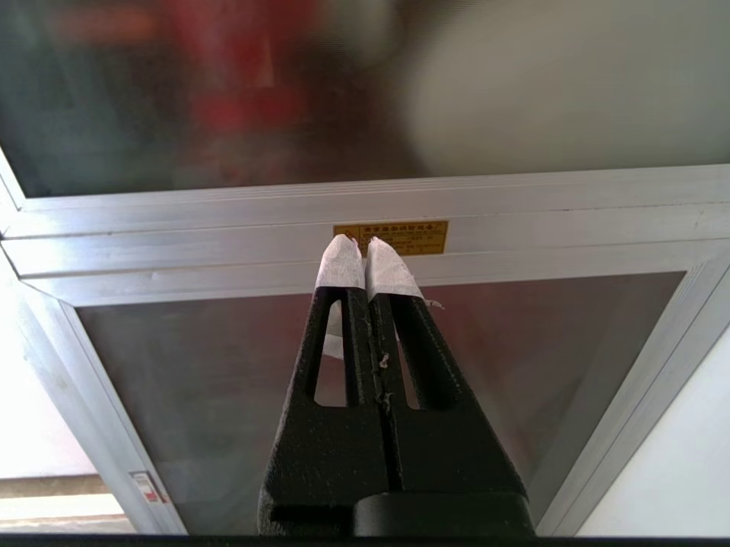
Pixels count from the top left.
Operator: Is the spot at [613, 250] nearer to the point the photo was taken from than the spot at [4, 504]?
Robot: Yes
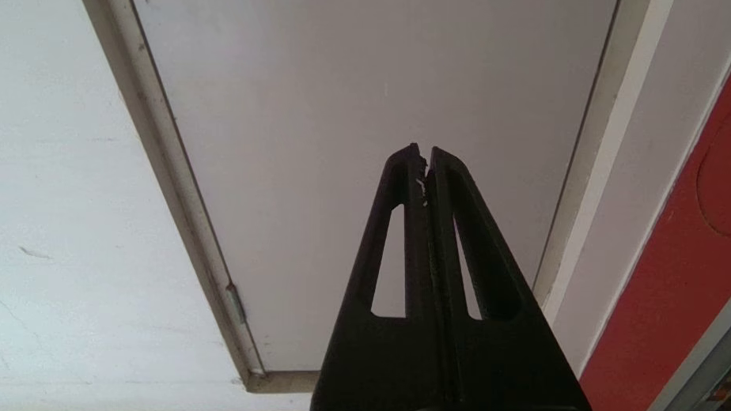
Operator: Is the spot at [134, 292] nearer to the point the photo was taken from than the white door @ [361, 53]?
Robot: No
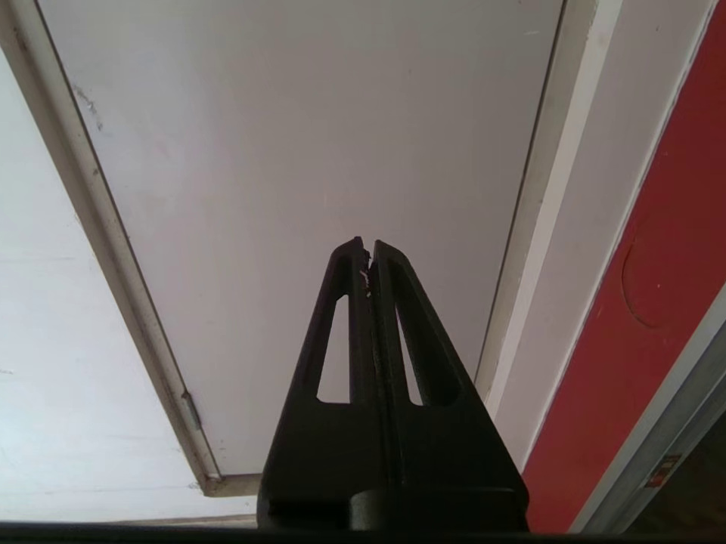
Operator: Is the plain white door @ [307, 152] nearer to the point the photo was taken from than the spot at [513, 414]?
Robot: Yes
